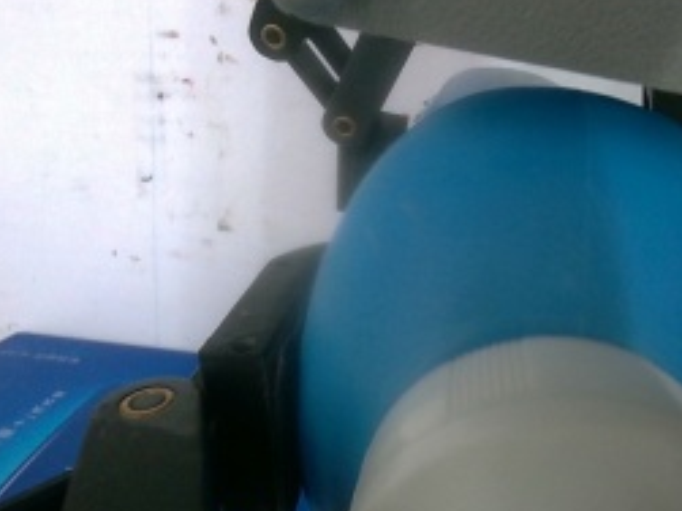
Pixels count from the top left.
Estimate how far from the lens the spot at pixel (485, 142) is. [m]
It's roughly 0.077 m from the lens.
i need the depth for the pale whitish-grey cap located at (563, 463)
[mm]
The pale whitish-grey cap located at (563, 463) sits about 48 mm away.
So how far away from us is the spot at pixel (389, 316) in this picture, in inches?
It's 2.9 in away.
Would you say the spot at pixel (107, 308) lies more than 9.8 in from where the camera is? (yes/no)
yes
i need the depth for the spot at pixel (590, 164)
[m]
Its depth is about 0.072 m.
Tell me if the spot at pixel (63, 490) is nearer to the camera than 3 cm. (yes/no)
no
